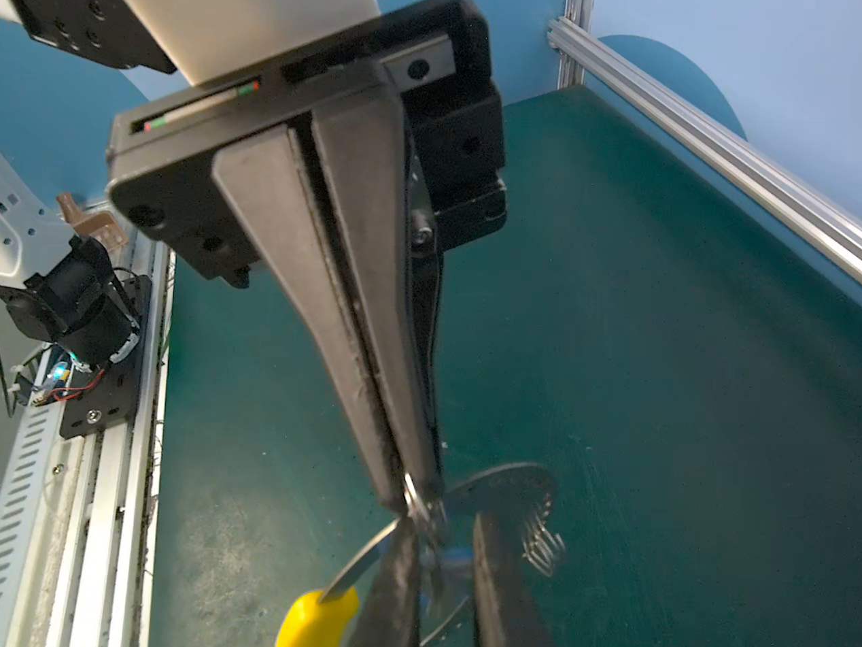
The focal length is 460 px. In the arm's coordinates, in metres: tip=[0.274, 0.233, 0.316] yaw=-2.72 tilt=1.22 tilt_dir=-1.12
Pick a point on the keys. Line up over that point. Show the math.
Keys: at (453, 561)
Spot straight below the gripper: (431, 534)
Offset right in the picture ≈ 0.004 m
Offset up in the picture ≈ -0.005 m
Picture right, in the arm's axes = (cos(yaw), sin(yaw)) = (cos(-2.72), sin(-2.72)) = (-0.912, -0.409)
Picture up, in the arm's axes = (-sin(yaw), cos(yaw)) = (0.409, -0.912)
Move = offset right * picture right + offset up * picture up = 0.004 * (-0.912, -0.409) + (-0.005) * (0.409, -0.912) = (-0.006, 0.003) m
Goal = tip + move = (0.274, 0.233) + (-0.006, 0.003) = (0.268, 0.236) m
Length of the move = sqrt((-0.006)^2 + 0.003^2) = 0.007 m
Lined up to begin with (within 0.02 m)? 0.007 < 0.02, so yes
